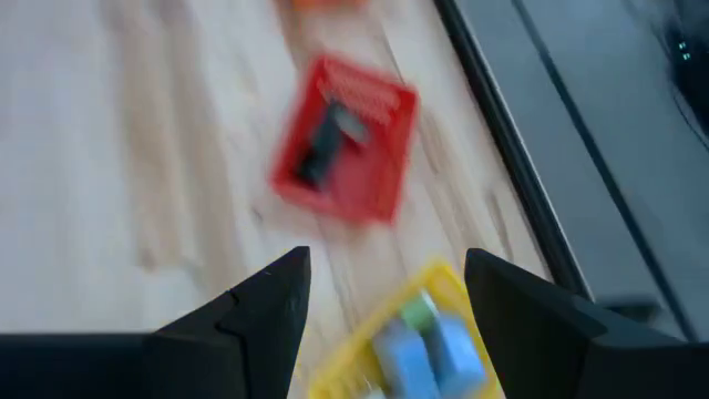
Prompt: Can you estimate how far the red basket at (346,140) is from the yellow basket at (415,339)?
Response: About 0.2 meters

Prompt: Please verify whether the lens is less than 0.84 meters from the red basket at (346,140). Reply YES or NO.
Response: YES

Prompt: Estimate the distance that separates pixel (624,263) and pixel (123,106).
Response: About 1.9 meters

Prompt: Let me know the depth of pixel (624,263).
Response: About 1.6 meters

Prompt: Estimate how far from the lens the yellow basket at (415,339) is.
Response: About 0.3 meters

